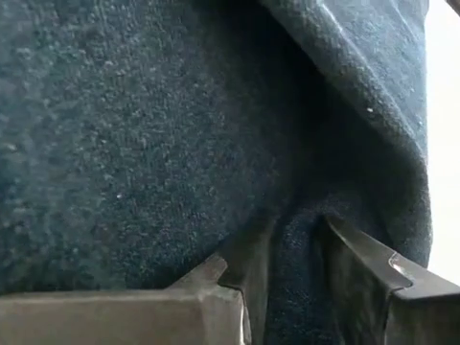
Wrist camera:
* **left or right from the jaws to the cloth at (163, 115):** left
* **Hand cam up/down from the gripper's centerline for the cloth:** up
